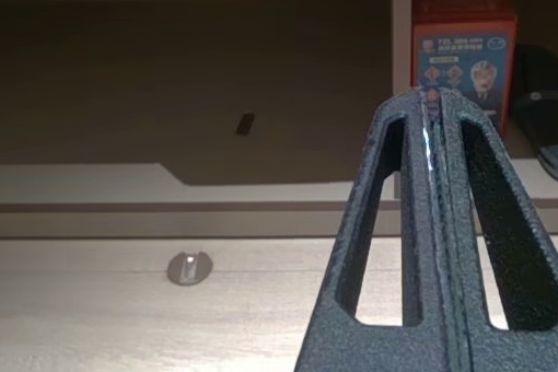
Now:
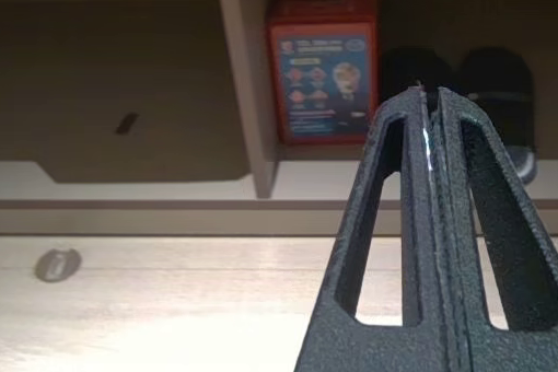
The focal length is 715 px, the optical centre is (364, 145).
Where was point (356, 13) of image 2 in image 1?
[497, 11]
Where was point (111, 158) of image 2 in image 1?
[237, 159]
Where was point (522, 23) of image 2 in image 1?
out of view
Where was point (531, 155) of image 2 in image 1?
out of view
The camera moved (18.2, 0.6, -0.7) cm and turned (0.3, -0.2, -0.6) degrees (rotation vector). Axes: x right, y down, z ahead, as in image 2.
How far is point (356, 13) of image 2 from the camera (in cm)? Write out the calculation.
In image 1: (497, 11)
Lens distortion: small
With the camera's turn undone = (497, 11) rotated by (-0.3, 0.2, 0.6) degrees = (501, 16)
Disparity in x = 501 - 356 = 145 px
Pixels from centre = 501 - 364 = 137 px
Depth = (focal length × move right - pixels from centre × move ahead) / disparity = (715 × 18.2 - 137 × (-0.7)) / 145 = (13013 - (-95.9)) / 145 = 13108.9 / 145 = 90.4 cm
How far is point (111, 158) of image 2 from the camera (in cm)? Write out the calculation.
In image 1: (237, 159)
Lens distortion: small
With the camera's turn undone = (237, 159) rotated by (-0.3, 0.2, 0.6) degrees = (239, 161)
Disparity in x = 239 - 111 = 128 px
Pixels from centre = 239 - 364 = -125 px
Depth = (focal length × move right - pixels from centre × move ahead) / disparity = (715 × 18.2 - (-125) × (-0.7)) / 128 = (13013 - 87.5) / 128 = 12925.5 / 128 = 101.0 cm
